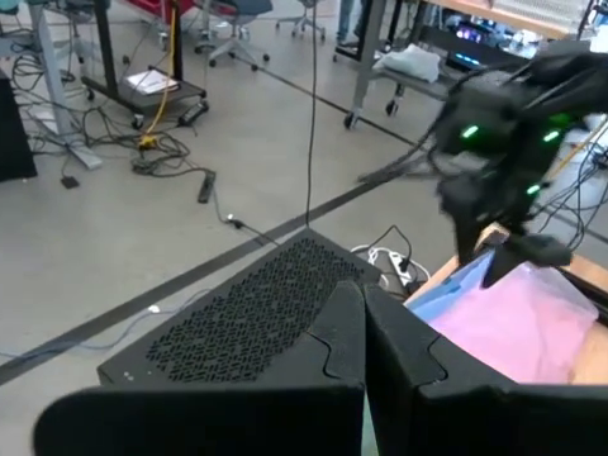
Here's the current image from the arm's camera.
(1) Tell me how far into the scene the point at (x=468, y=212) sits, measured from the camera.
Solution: That's 425 mm.
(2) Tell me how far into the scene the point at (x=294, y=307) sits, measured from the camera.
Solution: That's 888 mm.
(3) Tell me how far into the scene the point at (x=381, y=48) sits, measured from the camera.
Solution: That's 3236 mm.
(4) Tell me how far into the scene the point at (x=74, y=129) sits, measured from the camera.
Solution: That's 2433 mm.
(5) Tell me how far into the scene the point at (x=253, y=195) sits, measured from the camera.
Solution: That's 2276 mm.
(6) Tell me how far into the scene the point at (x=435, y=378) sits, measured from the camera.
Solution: That's 58 mm.
